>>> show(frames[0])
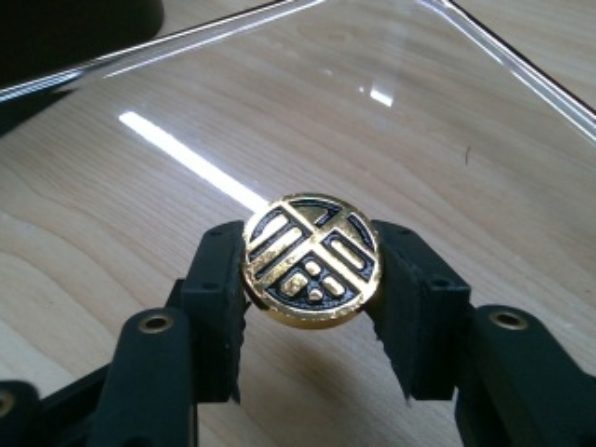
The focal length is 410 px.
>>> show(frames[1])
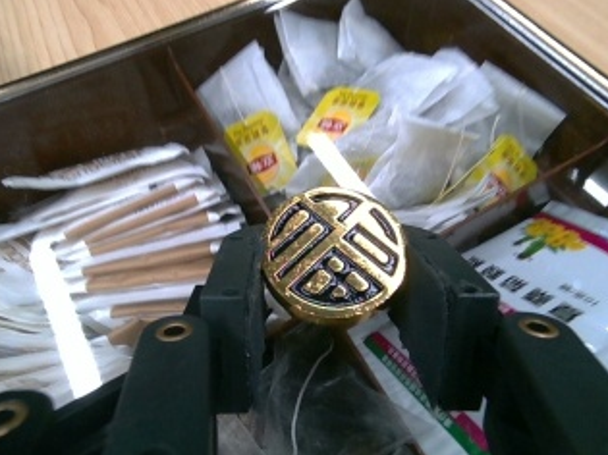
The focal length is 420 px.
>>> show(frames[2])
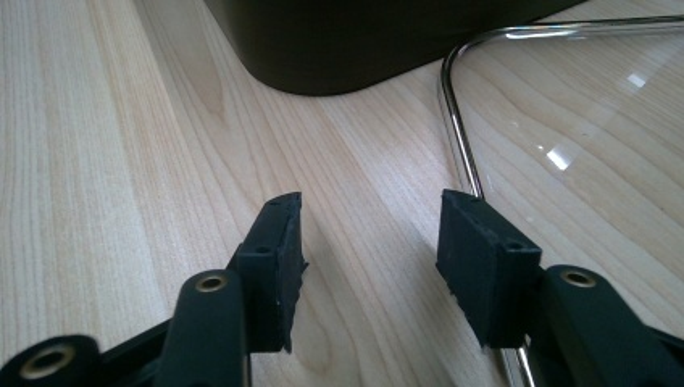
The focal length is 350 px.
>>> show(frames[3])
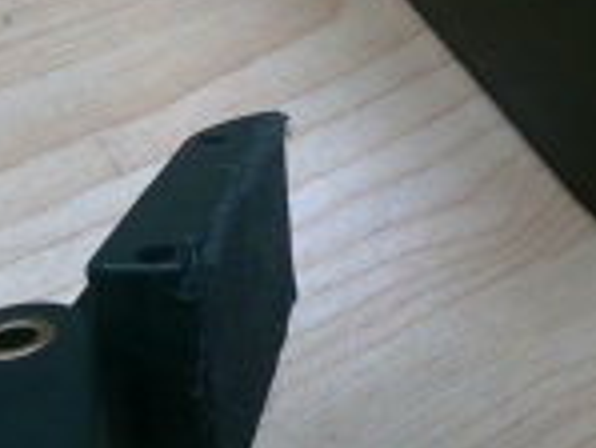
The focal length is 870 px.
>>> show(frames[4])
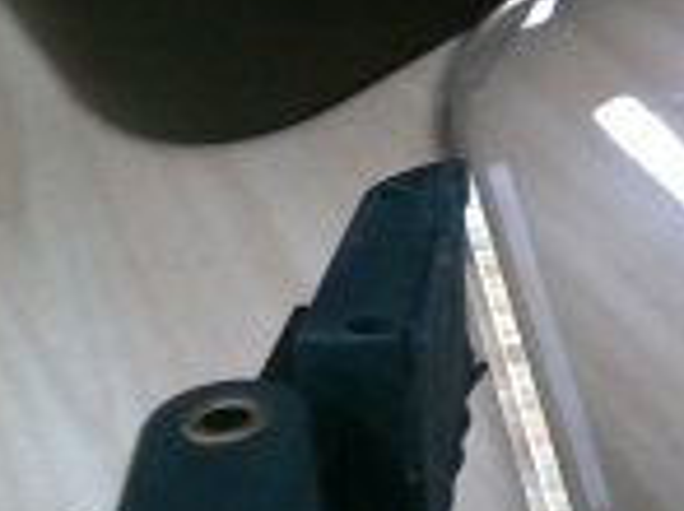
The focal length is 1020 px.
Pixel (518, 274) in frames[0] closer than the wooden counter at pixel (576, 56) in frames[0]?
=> Yes.
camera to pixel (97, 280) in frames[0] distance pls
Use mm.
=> 138 millimetres, roughly.
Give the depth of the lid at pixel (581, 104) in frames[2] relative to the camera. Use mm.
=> 141 millimetres or so.
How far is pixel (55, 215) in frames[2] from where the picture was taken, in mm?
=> 121 millimetres, roughly.
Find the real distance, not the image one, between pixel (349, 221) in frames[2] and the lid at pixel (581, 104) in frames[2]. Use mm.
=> Looks like 108 millimetres.
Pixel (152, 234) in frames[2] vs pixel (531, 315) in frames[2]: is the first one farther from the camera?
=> Yes.
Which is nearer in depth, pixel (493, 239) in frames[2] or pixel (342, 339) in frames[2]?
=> Looks like pixel (493, 239) in frames[2].
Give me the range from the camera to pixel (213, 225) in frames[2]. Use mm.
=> The camera is 117 millimetres from pixel (213, 225) in frames[2].
